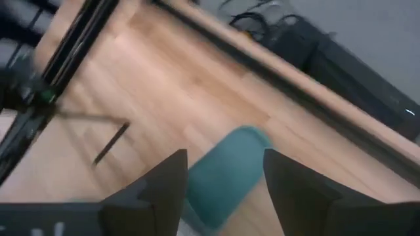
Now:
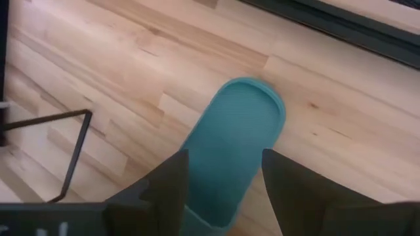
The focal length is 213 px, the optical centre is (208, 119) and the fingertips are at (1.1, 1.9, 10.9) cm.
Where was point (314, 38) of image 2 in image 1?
[304, 114]
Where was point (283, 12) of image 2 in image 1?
[286, 93]
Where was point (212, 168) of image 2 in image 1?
[213, 185]
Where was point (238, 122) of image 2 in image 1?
[239, 156]
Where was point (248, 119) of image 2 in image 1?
[247, 155]
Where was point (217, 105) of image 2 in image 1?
[227, 141]
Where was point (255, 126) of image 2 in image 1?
[251, 161]
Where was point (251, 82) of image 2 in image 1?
[255, 130]
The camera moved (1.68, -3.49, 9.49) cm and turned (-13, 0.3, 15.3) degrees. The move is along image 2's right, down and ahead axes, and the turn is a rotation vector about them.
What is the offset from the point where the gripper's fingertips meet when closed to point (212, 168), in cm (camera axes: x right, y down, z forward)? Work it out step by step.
In image 1: (213, 185)
Lens distortion: small
Corrected for the turn = (213, 185) rotated by (13, -0.3, -15.3) degrees = (222, 132)
Parallax in y = 132 - 168 = -36 px
Pixels from centre = 132 - 119 = 13 px
Depth = (focal length · move down - pixels from centre · move ahead) / parallax = (213 · (-3.49) - 13 · 9.49) / (-36) = (-743.37 - 123.37) / (-36) = -866.74 / (-36) = 24.1 cm
Right of the camera = (x - centre x) · depth / focal length = (212 - 208) · 24.1 / 213 = 0.5 cm
Down from the camera = (y - centre y) · depth / focal length = (168 - 119) · 24.1 / 213 = 5.5 cm
From the fingertips = (right, down, depth) - fingertips = (0.5, 5.5, 24.1) - (1.1, 1.9, 10.9) = (-0.6, 3.6, 13.2) cm
Would closing now pinch that exact spot? no
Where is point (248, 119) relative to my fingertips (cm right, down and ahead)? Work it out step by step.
In image 1: (247, 155)
Lens distortion: small
Corrected for the turn = (247, 155) rotated by (13, -0.3, -15.3) degrees = (247, 96)
Parallax in y = 96 - 119 = -23 px
Pixels from centre = 96 - 119 = -23 px
Depth = (focal length · move down - pixels from centre · move ahead) / parallax = (213 · (-3.49) - (-23) · 9.49) / (-23) = (-743.37 - (-218.27)) / (-23) = -525.1 / (-23) = 22.8 cm
Right of the camera = (x - centre x) · depth / focal length = (248 - 208) · 22.8 / 213 = 4.3 cm
Down from the camera = (y - centre y) · depth / focal length = (119 - 119) · 22.8 / 213 = 0.0 cm
From the fingertips = (right, down, depth) - fingertips = (4.3, 0.0, 22.8) - (1.1, 1.9, 10.9) = (3.2, -1.9, 11.9) cm
Would closing now pinch that exact spot? no
